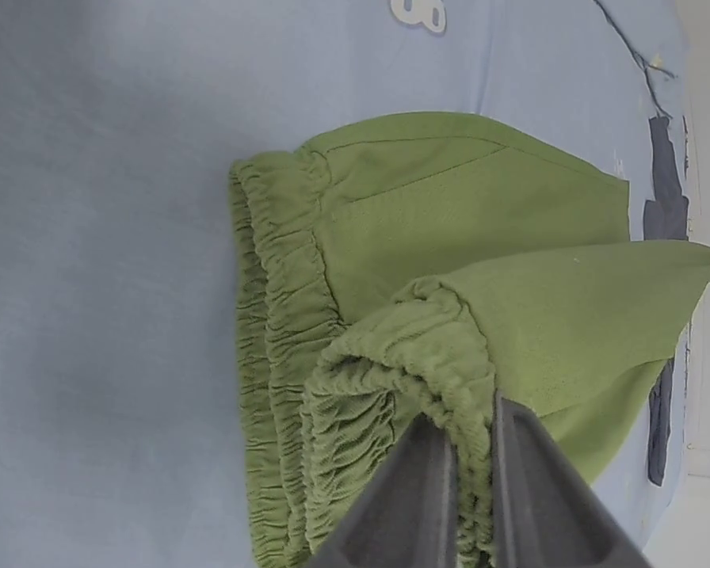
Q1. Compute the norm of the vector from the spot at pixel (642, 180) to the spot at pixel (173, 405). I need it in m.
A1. about 0.673 m

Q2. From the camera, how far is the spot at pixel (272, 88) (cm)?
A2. about 14.8 cm

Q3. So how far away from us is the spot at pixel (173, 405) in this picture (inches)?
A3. about 5.3 in

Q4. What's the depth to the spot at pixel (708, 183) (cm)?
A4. about 86.8 cm

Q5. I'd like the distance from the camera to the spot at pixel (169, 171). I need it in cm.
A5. about 12.9 cm

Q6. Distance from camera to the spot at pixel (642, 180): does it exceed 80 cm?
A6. no

